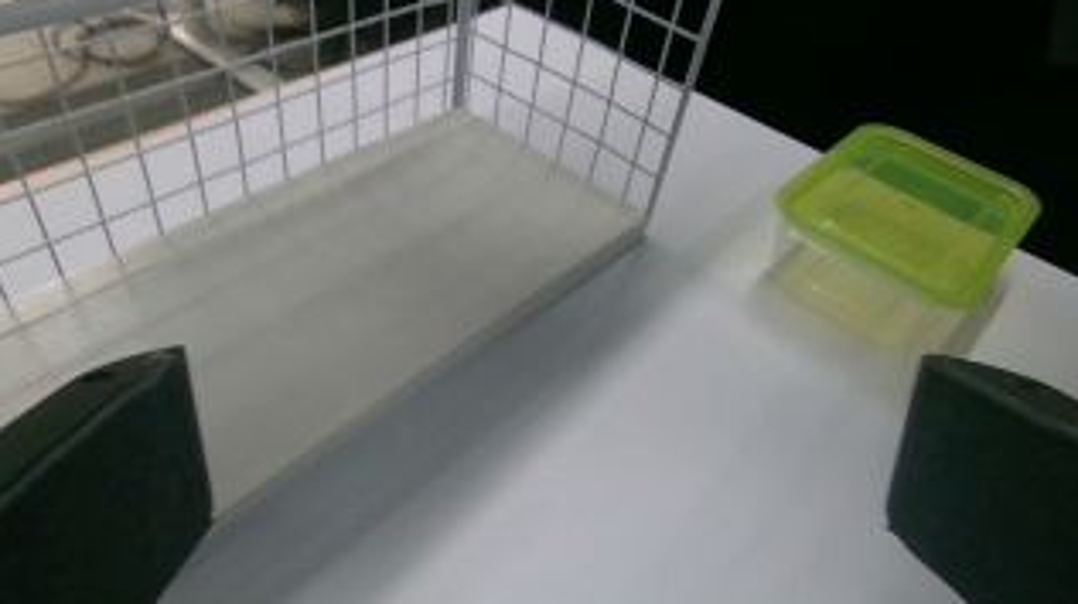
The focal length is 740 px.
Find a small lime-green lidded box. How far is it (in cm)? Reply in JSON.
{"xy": [905, 213], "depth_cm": 42.7}
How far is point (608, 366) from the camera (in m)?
0.36
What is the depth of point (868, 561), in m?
0.31
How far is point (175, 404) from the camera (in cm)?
8.6
